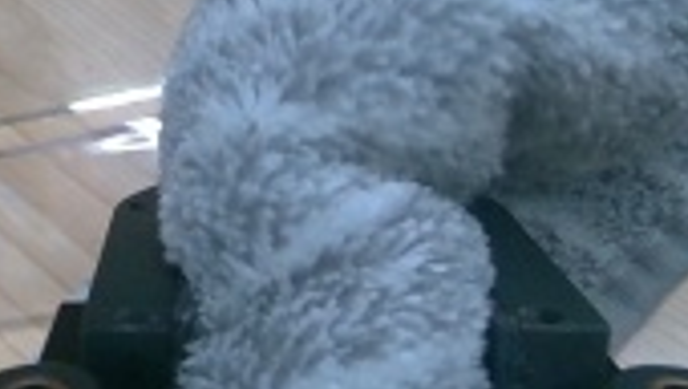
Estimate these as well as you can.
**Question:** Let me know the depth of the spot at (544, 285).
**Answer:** 85 millimeters

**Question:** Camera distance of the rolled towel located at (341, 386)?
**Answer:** 75 millimeters

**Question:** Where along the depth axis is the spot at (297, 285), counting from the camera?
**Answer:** 79 millimeters

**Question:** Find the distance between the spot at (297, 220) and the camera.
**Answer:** 81 millimeters

